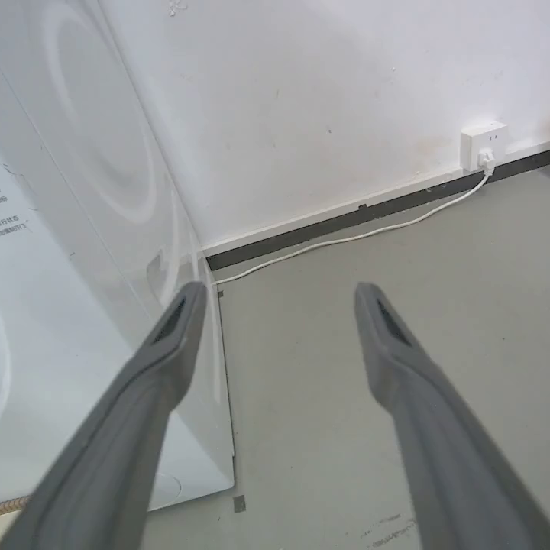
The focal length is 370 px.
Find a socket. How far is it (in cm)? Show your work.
Location: (486, 136)
Edges: (461, 151), (509, 140)
Apparent span = sqrt((509 - 461)**2 + (151 - 140)**2) = 49 px
Actual span ~ 11.1 cm
Distance = focal length * actual span / apparent span = 370 * 11.1 / 49 = 83.8 cm
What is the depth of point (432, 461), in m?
0.065
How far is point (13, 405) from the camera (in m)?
0.335
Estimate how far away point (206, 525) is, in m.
0.495
